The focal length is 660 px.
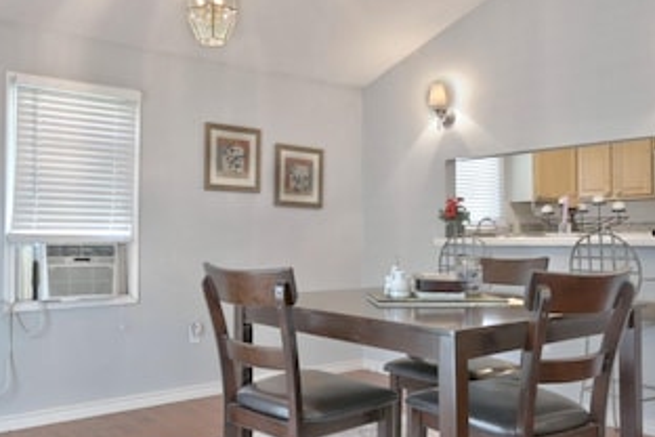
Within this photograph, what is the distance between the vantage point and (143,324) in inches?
162

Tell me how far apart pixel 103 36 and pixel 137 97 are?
41 cm

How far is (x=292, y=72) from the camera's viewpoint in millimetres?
4812

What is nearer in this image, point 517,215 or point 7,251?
point 7,251

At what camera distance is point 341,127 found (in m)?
5.22

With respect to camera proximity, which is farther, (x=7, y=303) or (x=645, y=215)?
(x=645, y=215)

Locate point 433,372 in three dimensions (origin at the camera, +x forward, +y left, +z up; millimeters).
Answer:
(2385, -371, -547)

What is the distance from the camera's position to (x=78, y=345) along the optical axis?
3845mm

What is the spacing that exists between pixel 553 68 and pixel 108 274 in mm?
3022

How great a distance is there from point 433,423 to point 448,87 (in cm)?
322

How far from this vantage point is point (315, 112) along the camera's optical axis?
5.04 metres

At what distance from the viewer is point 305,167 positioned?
497 centimetres

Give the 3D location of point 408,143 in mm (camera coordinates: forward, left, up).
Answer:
(5007, -598, 564)

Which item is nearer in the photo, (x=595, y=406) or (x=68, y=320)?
(x=595, y=406)

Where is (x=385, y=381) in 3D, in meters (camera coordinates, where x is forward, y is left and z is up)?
(4.74, -0.40, -1.15)

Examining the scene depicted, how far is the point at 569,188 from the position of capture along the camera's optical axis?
17.6 feet

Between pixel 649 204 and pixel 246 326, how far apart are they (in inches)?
159

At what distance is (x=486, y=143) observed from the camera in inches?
177

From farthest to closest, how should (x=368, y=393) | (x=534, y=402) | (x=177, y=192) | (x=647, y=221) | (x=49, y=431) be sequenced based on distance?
(x=647, y=221) > (x=177, y=192) > (x=49, y=431) > (x=368, y=393) > (x=534, y=402)

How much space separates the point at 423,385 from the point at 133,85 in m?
2.69

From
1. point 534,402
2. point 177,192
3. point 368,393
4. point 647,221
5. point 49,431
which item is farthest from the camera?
point 647,221

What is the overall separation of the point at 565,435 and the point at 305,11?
3.08 metres

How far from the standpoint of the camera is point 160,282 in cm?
419
